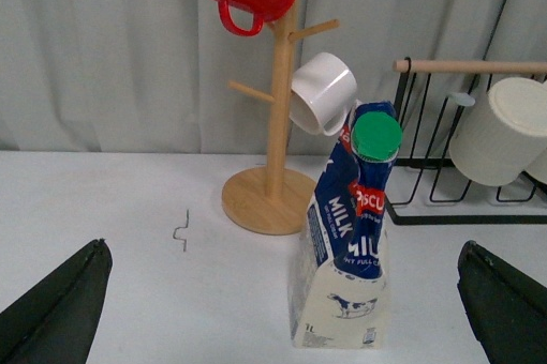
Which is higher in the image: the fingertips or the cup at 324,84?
In the image, the cup at 324,84 appears higher than the fingertips.
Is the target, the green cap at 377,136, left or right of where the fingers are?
The answer is right.
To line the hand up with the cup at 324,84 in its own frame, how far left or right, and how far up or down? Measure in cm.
The in-plane displacement from the gripper axis to the cup at 324,84 amounts to 8.5 cm to the right and 9.3 cm down.
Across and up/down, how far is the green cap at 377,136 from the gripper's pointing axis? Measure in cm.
Move 7.9 cm to the right and 5.5 cm down.
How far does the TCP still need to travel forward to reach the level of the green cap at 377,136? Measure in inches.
Still 6.3 in.
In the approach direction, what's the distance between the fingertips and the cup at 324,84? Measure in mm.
Roughly 354 mm.
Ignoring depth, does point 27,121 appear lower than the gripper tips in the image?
No.
